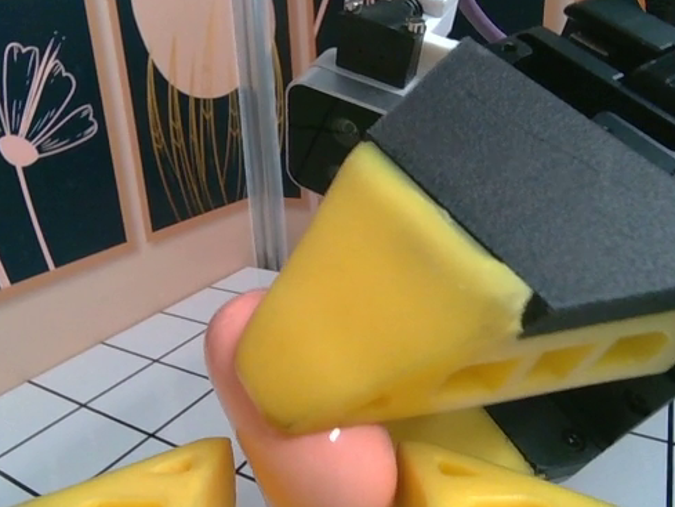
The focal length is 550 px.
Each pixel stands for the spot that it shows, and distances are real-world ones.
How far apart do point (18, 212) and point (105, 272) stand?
13.5cm

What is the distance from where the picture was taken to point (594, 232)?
7.0cm

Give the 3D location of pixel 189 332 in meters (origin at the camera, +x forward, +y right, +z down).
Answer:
(0.684, -0.189, 0.100)

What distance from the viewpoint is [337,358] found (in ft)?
0.23

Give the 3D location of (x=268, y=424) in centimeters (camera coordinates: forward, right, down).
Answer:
(7.6, -1.0, 2.4)

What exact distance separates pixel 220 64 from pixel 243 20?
0.08 metres

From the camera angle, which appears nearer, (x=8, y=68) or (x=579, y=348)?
(x=579, y=348)

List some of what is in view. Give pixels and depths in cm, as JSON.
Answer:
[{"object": "case", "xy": [320, 471], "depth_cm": 7.4}]

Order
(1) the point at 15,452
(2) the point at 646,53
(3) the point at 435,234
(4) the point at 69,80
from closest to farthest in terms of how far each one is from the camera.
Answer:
(3) the point at 435,234, (2) the point at 646,53, (1) the point at 15,452, (4) the point at 69,80

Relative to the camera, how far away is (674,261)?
0.07 meters

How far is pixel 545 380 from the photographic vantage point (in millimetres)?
81

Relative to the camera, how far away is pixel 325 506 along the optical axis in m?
0.07

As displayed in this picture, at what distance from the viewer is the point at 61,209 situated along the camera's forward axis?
599mm

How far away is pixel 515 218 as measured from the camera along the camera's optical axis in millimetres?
71

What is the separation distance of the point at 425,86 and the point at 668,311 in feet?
0.15

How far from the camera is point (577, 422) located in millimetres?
141

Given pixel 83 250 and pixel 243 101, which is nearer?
pixel 83 250

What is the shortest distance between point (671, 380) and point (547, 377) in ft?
0.17
